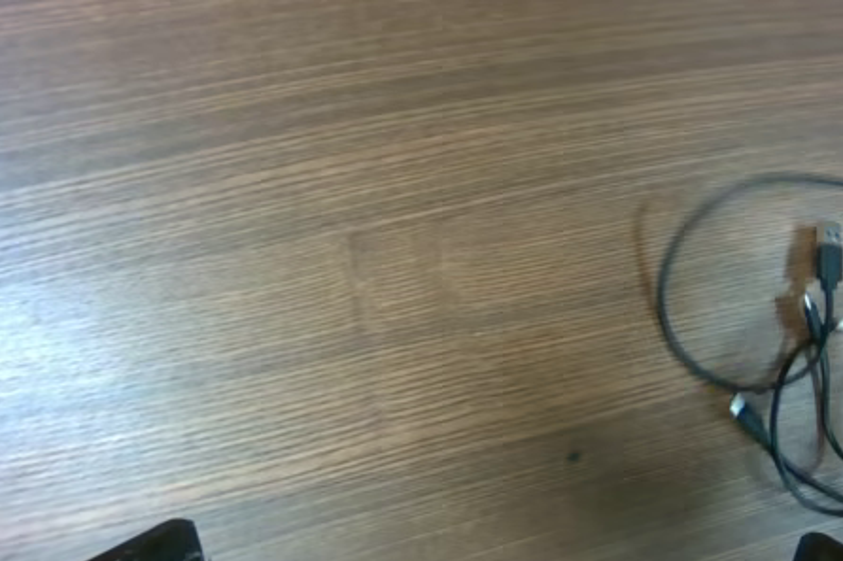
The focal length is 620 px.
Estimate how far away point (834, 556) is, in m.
0.09
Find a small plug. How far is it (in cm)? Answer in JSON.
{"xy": [828, 237], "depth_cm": 31.0}
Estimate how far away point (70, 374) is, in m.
0.24
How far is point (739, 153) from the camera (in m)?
0.30
